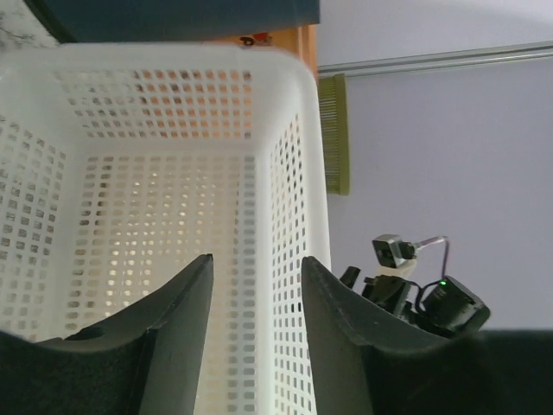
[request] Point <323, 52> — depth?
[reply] about 908 mm
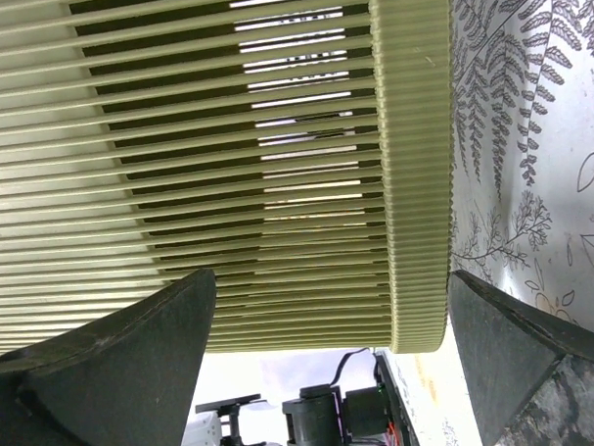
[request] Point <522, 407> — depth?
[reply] about 87 mm
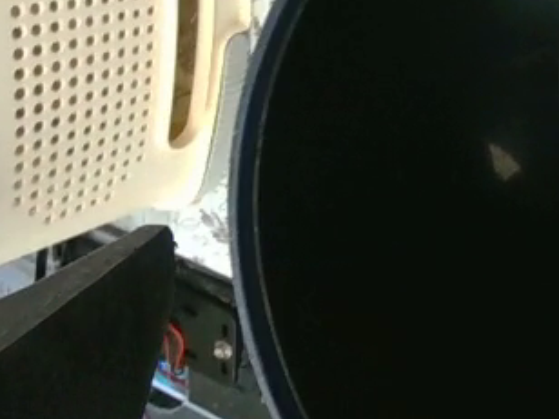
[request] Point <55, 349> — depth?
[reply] about 107 mm
